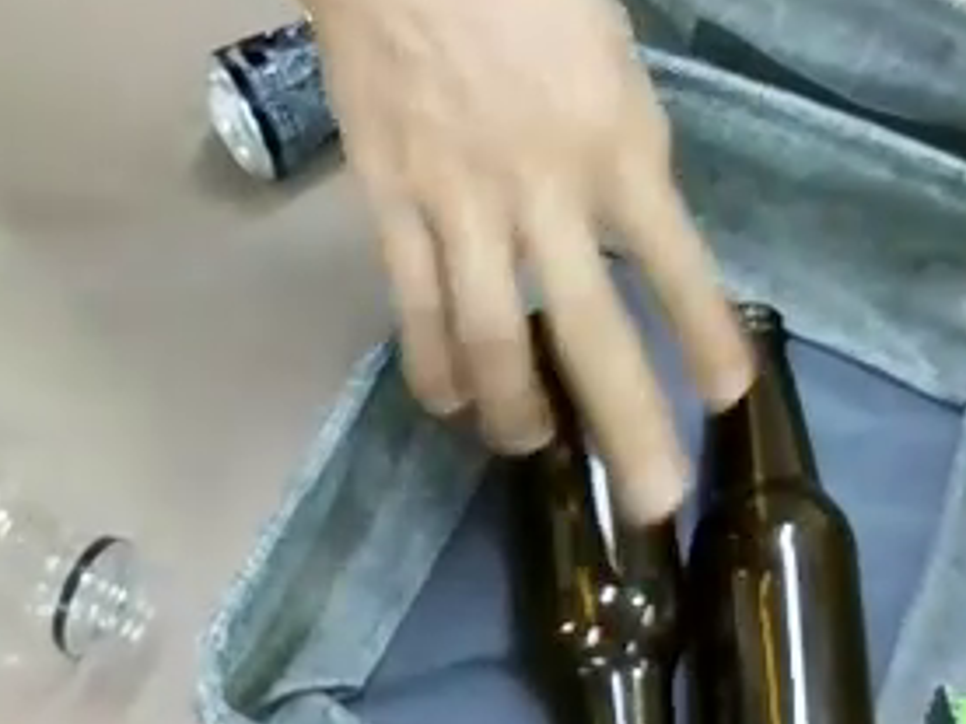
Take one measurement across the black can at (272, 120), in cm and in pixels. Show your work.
Actual size ~ 6.1 cm
Edges: (252, 36), (287, 182)
Size in the image = sqrt((287 - 252)**2 + (182 - 36)**2) = 150 px
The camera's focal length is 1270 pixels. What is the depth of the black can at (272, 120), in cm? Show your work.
Distance = focal length * actual size / size in the image = 1270 * 6.1 / 150 = 51.6 cm
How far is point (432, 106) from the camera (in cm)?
33.1
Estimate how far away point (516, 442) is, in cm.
35.3
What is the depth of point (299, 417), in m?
0.467
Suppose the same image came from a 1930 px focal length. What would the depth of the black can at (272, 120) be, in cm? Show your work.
Distance = focal length * actual size / size in the image = 1930 * 6.1 / 150 = 78.5 cm
